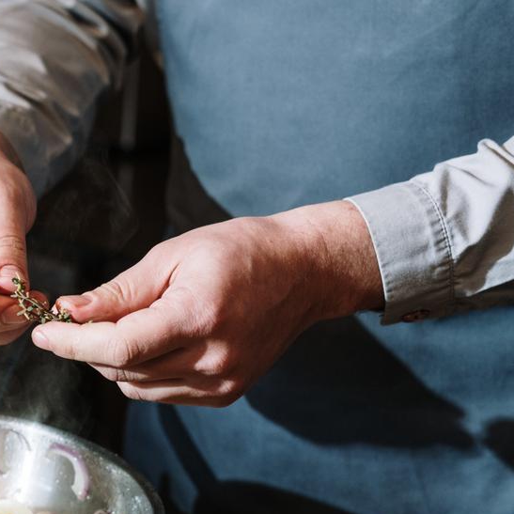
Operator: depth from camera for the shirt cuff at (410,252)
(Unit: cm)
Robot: 99.3 cm.
